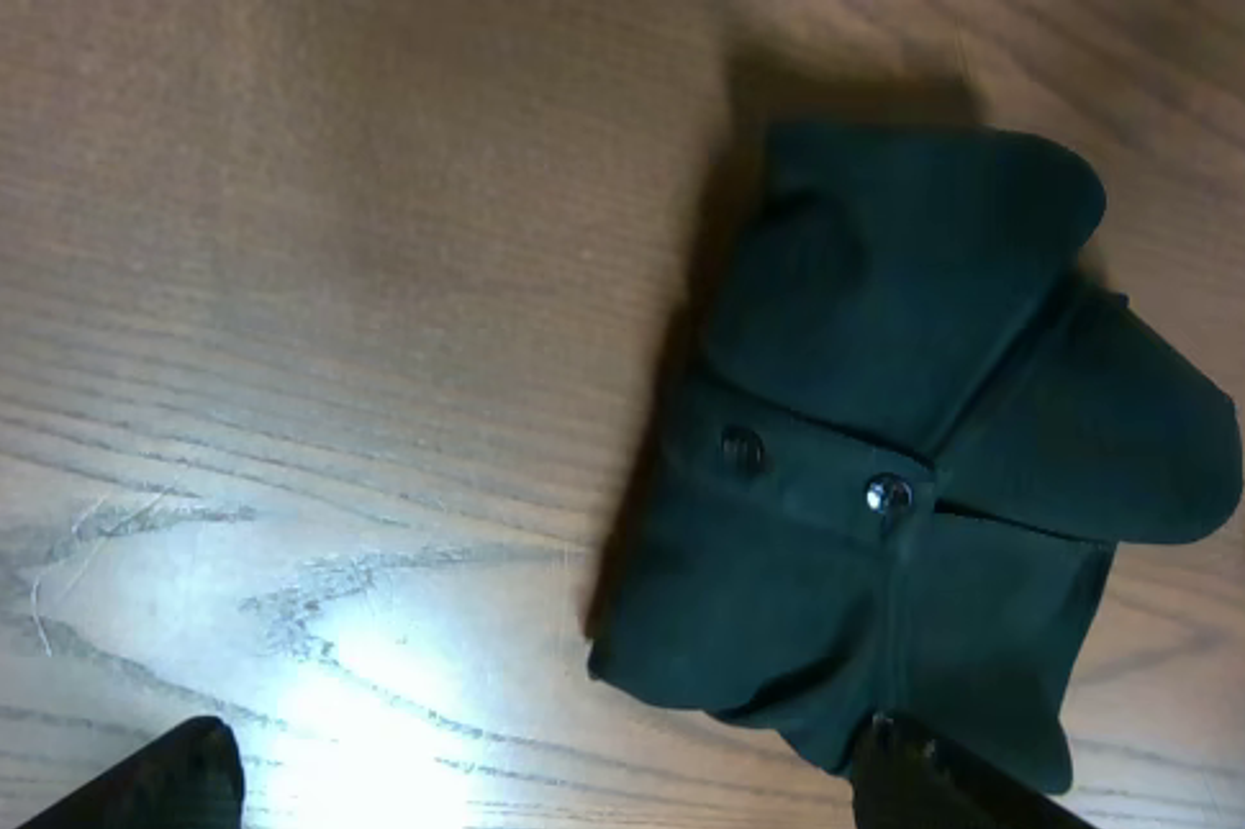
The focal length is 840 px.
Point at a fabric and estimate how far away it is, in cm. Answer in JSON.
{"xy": [917, 363], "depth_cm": 23.0}
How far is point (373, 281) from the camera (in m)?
0.258
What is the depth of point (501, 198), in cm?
26.1
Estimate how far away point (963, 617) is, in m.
0.275
